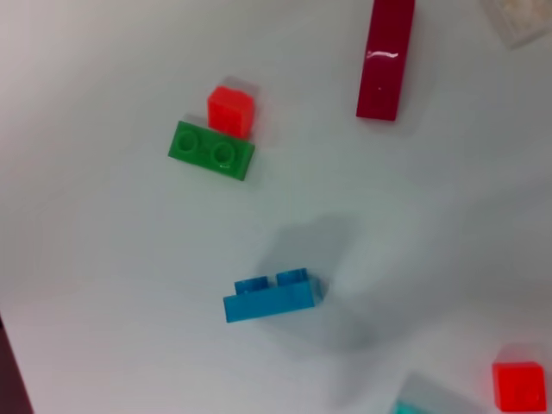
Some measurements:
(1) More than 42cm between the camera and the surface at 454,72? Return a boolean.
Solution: False
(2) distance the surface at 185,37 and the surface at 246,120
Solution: Looks like 4.8cm.
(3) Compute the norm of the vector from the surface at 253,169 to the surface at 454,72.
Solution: About 8.8cm.
